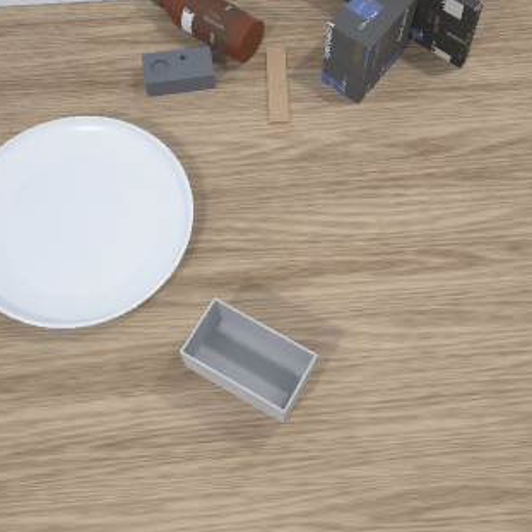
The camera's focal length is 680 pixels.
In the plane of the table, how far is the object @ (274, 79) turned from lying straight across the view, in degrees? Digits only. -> 88
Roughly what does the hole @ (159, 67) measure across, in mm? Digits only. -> 19
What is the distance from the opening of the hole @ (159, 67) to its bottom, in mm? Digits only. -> 4
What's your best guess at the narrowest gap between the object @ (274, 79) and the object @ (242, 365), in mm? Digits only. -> 214
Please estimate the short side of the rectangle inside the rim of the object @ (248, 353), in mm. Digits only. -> 52
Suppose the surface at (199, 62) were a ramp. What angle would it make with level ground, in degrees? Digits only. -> 0
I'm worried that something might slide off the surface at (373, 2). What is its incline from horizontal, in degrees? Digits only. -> 0
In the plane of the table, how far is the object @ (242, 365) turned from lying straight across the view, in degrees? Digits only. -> 30
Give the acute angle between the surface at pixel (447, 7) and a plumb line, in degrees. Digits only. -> 12
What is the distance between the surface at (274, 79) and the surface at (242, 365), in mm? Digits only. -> 311
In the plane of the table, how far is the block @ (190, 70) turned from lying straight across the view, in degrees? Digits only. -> 9
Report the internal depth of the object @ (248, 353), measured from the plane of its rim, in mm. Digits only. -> 50
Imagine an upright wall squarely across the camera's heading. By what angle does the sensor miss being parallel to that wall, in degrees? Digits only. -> 69
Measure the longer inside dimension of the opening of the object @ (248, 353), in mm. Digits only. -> 97
